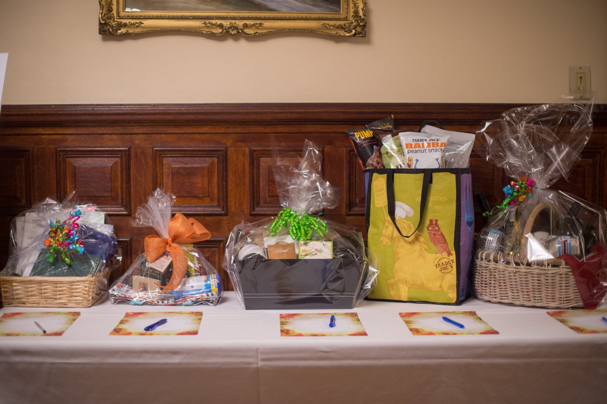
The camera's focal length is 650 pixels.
What's the spatial distance between the wicker basket at <524, 282> and the trader joe's tote bag at <421, 233>? Round it. Answer: 1 foot or so.
Distance between the green curling ribbon at <297, 225> and point <547, 58> please
Round it. Answer: Somewhere around 4 feet.
Depth of the gift basket wrapped in cellophane at <298, 247> from the viewer? Round it. Answer: 7 feet.
Kindly provide the distance between the rainbow ribbon bow at <64, 237> and the orange ribbon bow at <170, 245>. Round it. Answer: Straight line: 1 foot.
Range to point <561, 215>? Round it. Answer: Roughly 7 feet.
Looking at this photo, what's the depth of the rainbow ribbon bow at <64, 237>? Round it. Answer: Approximately 7 feet.
Along the viewing direction, how far away is the green curling ribbon at <297, 225>? Round it. Answer: Somewhere near 7 feet.
So how far is point <167, 265> from point <561, 215>? Round it. Answer: About 4 feet.
